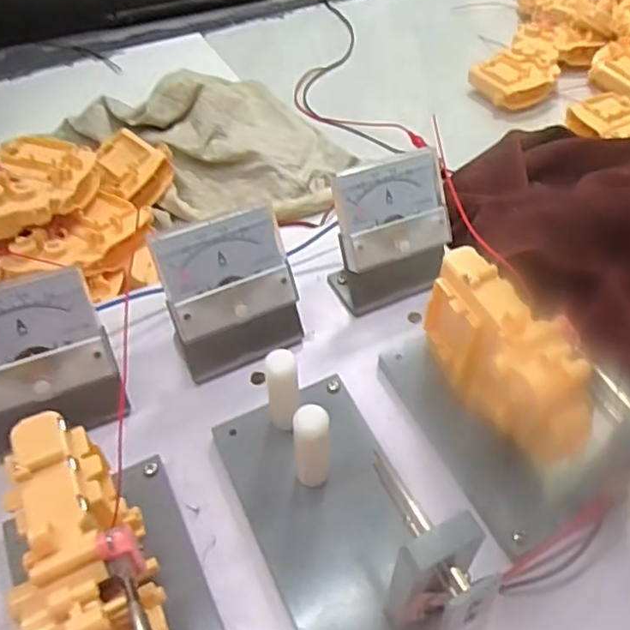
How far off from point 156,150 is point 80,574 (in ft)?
1.21

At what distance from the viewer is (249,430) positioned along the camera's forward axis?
0.983ft

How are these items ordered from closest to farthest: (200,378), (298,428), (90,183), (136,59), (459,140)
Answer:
1. (298,428)
2. (200,378)
3. (90,183)
4. (459,140)
5. (136,59)

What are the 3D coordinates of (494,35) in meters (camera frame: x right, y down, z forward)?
(0.221, -0.344, 0.724)

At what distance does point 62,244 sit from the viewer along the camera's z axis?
412mm

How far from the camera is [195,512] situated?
0.926ft

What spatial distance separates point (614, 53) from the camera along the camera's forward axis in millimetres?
631

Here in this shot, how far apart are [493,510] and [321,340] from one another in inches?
5.00

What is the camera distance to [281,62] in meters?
0.69

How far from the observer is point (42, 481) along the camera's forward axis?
0.684 ft

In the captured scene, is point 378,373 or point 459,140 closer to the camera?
point 378,373

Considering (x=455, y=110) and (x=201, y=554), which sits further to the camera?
(x=455, y=110)

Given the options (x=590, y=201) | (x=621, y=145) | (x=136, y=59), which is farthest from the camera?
(x=136, y=59)

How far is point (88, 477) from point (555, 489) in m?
0.20

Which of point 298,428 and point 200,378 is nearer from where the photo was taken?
point 298,428

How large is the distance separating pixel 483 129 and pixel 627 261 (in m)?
0.28

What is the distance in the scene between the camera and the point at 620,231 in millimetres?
374

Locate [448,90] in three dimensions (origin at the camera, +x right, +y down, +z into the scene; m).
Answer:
(0.144, -0.242, 0.637)

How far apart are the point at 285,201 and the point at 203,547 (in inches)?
12.22

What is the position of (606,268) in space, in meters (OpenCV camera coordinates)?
(0.180, -0.029, 0.366)

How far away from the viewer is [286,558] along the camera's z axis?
10.43 inches

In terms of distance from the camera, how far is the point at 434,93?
63.6cm

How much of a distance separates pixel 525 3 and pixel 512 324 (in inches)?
25.38
